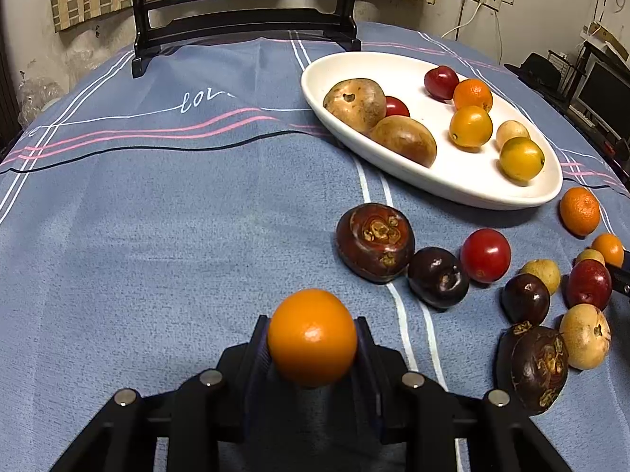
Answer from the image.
the small orange at (312, 337) width estimate	1.3 inches.
estimated 3D distance, the white dish at (453, 182) to the small orange at (312, 337)	4.6 inches.
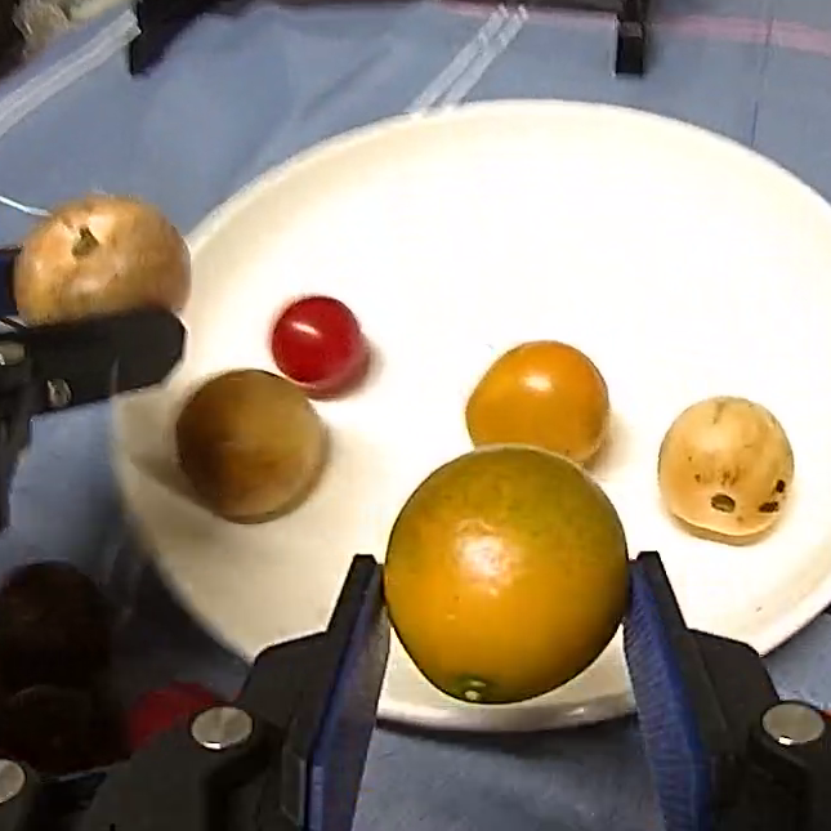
the pale spotted fruit at (725, 467) width estimate	1.4 inches.
estimated 3D distance, the pale spotted fruit at (725, 467) to the small red fruit at (320, 342)	5.1 inches.
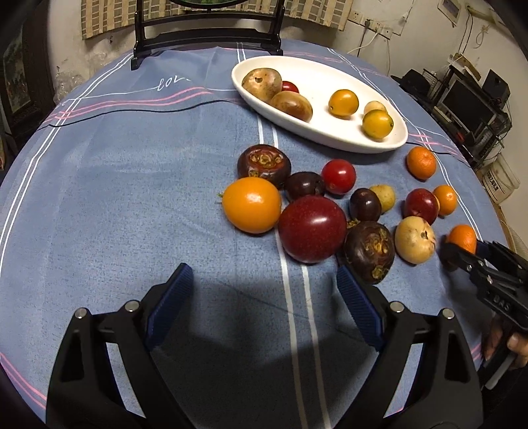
the big red fruit at (312, 228) width estimate	1.6 inches.
